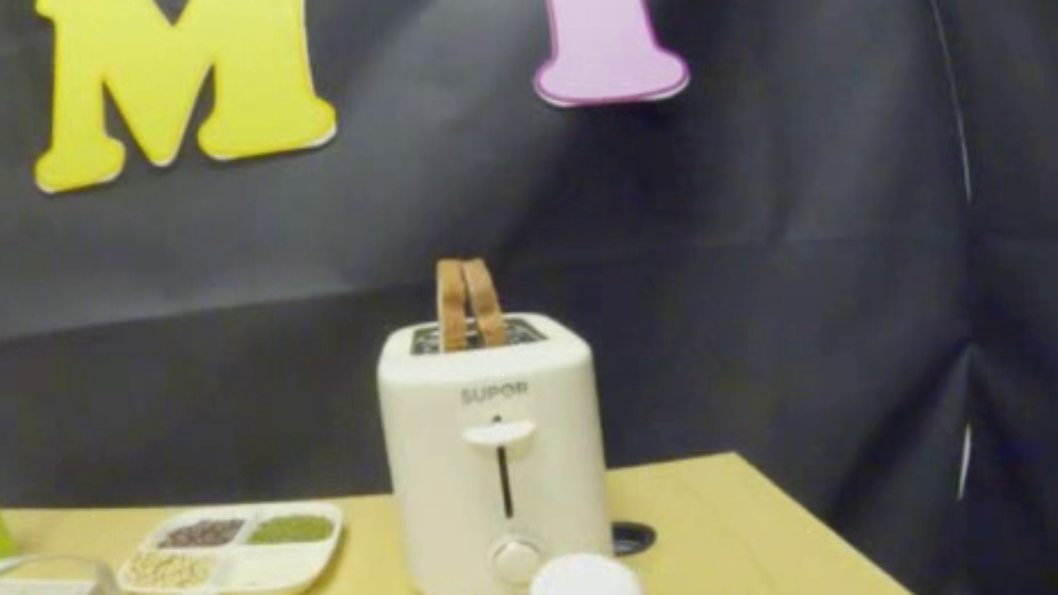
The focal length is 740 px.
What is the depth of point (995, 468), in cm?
71.9
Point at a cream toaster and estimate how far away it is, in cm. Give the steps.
Location: (493, 409)
Endpoints: (390, 471), (603, 446)
Size in pixels = √((603 - 390)² + (471 - 446)²) = 214 px
Physical size ≈ 11.9 cm
Depth = focal length × physical size / size in pixels = 740 × 11.9 / 214 = 41.1 cm
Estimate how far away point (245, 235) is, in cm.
67.4
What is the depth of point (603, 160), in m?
0.713
